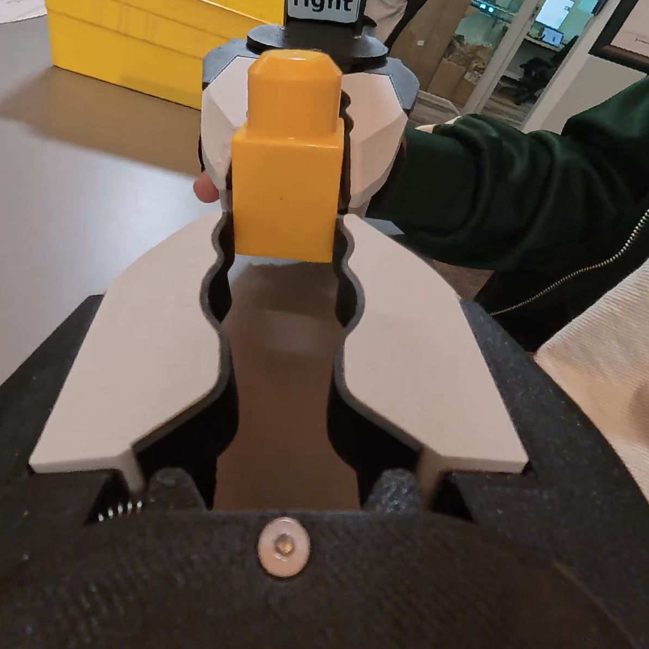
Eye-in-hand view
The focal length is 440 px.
Prompt: What is the distance between the camera and pixel (206,289)?
[a] 9.3 centimetres
[b] 75.4 centimetres
[c] 18.7 centimetres
[d] 37.6 centimetres
Response: [a] 9.3 centimetres

Prompt: Is pixel (343,31) located more distant from the camera compared to pixel (400,20)?
[a] No
[b] Yes
Response: [a] No

Prompt: If you measured straight from pixel (400,20) to pixel (516,209) with a ruler, what would you get?
[a] 200.9 centimetres
[b] 100.9 centimetres
[c] 50.7 centimetres
Response: [a] 200.9 centimetres

Prompt: What's the camera depth reading for pixel (416,358)?
[a] 8.2 centimetres
[b] 13.5 centimetres
Response: [a] 8.2 centimetres

Prompt: Is pixel (585,2) nearer to the camera than pixel (516,209), or the other way round?
[a] pixel (585,2)
[b] pixel (516,209)
Response: [b] pixel (516,209)

Prompt: Along the viewing direction, how far away is pixel (401,201)?
[a] 50.5 centimetres
[b] 32.4 centimetres
Response: [b] 32.4 centimetres

